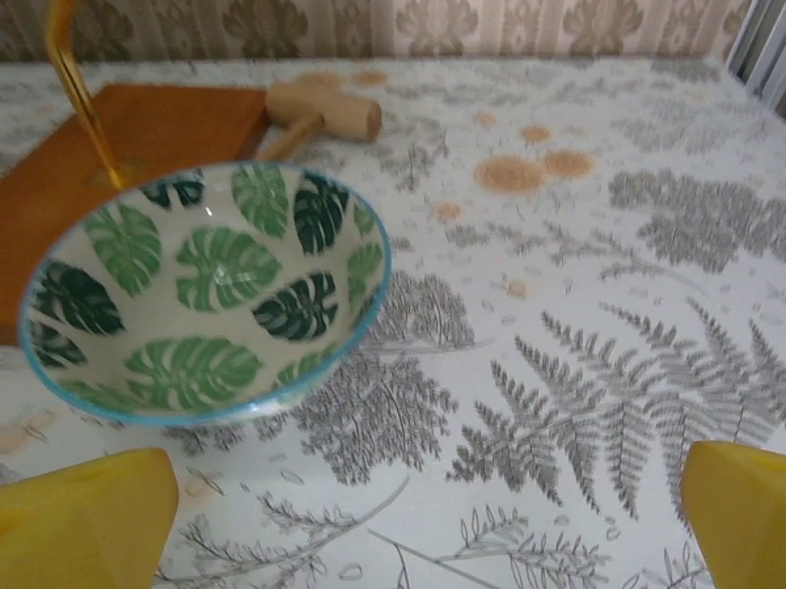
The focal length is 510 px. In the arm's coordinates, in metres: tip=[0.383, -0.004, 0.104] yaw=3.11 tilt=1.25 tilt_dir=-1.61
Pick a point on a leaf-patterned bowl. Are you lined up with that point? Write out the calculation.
Leaf-patterned bowl: pixel (211, 293)
Going straight down, the gripper lands: below the picture
Offset right in the picture ≈ -0.094 m
Offset up in the picture ≈ 0.117 m
Picture right, in the arm's axes = (cos(yaw), sin(yaw)) = (cos(3.11), sin(3.11)) = (-1.000, 0.032)
Picture up, in the arm's axes = (-sin(yaw), cos(yaw)) = (-0.032, -1.000)
Move = offset right · picture right + offset up · picture up = -0.094 · (-1.000, 0.032) + 0.117 · (-0.032, -1.000) = (0.090, -0.120) m
Goal = tip + move = (0.383, -0.004) + (0.090, -0.120) = (0.473, -0.124) m
Distance to move = √(0.090² + (-0.120)²) = 0.150 m
Lined up (within 0.02 m)? 0.150 ≥ 0.02, so no
